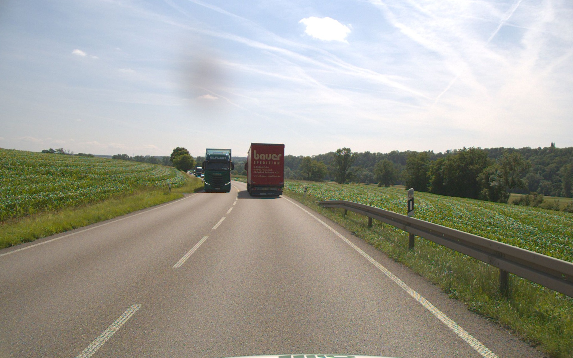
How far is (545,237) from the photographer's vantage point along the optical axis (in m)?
24.1

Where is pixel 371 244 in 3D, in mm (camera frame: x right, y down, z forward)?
(1842, 1495, 11047)

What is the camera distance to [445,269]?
7297 mm

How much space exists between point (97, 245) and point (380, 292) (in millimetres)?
6921

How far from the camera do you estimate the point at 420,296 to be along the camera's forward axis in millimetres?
6265

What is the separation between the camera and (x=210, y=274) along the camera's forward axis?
24.7ft

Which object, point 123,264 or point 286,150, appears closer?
point 123,264

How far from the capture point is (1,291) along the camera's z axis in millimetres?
6461

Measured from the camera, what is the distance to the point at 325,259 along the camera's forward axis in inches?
355

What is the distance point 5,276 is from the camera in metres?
7.39

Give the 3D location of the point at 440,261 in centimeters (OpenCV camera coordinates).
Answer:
(250, 137, 809)

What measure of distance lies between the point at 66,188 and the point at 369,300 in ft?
89.2

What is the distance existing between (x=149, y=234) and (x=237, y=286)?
21.9 ft

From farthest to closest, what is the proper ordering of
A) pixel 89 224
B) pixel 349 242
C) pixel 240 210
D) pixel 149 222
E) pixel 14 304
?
pixel 240 210, pixel 149 222, pixel 89 224, pixel 349 242, pixel 14 304

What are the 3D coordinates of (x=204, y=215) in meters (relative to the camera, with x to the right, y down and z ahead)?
(-3.40, 1.47, 18.94)

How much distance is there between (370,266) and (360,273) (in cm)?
79

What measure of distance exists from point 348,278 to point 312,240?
4.18m

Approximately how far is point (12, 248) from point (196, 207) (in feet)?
44.0

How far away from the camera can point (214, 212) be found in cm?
2074

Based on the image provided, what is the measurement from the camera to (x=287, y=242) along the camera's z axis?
1127cm

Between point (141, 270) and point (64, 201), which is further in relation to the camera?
point (64, 201)

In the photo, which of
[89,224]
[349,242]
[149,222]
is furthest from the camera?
[149,222]

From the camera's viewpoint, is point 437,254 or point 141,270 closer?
point 141,270
